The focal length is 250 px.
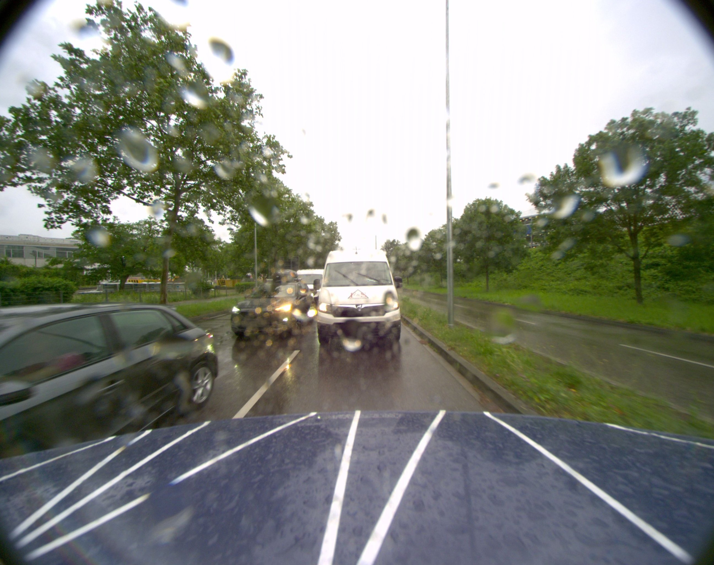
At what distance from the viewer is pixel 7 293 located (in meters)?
13.0

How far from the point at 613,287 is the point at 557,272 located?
29.2 ft

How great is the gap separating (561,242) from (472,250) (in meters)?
12.6

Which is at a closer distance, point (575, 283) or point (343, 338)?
point (343, 338)

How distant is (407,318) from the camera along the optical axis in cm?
958

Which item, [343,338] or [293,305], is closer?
[343,338]

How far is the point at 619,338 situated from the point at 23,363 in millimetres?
14529

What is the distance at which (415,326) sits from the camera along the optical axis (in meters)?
8.09

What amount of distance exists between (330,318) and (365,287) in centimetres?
129

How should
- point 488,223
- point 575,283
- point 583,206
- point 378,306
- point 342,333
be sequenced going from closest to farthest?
point 342,333
point 378,306
point 583,206
point 575,283
point 488,223

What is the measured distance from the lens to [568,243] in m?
13.9

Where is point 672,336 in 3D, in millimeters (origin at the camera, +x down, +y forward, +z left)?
(1570, 7651, -9598)

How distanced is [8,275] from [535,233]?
38270 mm

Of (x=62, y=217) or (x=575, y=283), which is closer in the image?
(x=62, y=217)

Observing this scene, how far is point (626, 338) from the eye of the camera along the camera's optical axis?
927 cm

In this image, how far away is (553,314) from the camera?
1248cm

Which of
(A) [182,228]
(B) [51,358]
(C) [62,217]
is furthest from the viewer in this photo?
(A) [182,228]

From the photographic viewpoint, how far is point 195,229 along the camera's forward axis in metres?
14.2

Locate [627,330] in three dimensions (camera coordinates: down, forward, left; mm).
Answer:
(1615, 8981, -9633)

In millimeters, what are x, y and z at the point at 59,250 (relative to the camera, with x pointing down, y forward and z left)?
(-7568, 54862, 65392)

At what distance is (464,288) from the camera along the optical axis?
34.3 m

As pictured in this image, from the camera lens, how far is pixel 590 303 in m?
14.5

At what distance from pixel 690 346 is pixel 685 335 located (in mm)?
540
